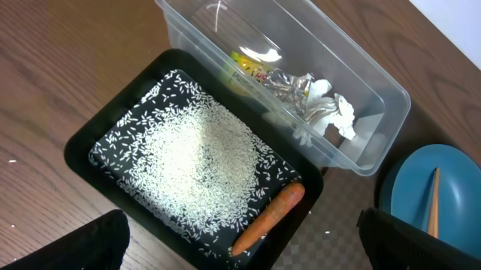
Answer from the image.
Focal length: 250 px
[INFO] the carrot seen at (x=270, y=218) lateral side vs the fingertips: Right.
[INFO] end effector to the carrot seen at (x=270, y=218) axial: 16.5 cm.
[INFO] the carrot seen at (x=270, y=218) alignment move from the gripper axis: Right 3.6 cm, down 16.3 cm.
